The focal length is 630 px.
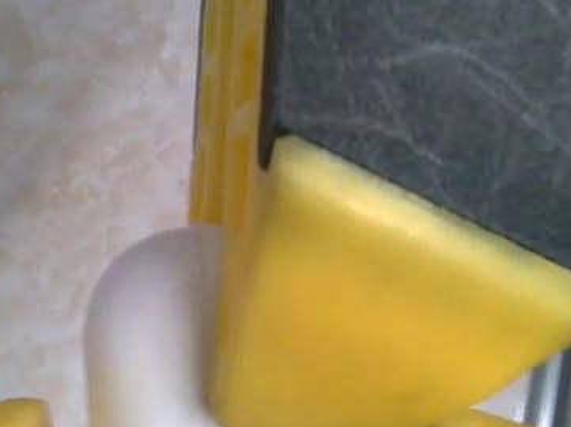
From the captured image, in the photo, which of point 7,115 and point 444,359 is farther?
point 7,115

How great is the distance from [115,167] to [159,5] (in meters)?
0.139

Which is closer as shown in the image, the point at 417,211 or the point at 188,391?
the point at 417,211

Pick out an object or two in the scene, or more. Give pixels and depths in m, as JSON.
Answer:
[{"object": "charging case", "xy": [153, 424], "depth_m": 0.080}]

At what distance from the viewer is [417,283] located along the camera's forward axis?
0.056m

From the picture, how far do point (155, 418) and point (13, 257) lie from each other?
0.279 m

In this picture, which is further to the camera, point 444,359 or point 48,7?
point 48,7

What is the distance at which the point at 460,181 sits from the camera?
0.054 metres

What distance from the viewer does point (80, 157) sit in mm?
365

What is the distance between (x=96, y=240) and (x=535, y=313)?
31.3cm

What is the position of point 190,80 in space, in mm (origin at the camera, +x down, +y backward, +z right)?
(-88, -410, -63)

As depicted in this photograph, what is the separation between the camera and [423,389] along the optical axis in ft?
0.220

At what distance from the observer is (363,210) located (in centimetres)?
5.2

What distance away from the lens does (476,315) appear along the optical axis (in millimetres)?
58

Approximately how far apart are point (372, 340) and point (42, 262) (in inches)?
11.92

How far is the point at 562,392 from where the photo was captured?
36.1 centimetres

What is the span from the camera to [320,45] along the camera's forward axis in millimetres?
51

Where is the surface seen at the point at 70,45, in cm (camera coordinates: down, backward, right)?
(-11.2, -40.3, -14.2)
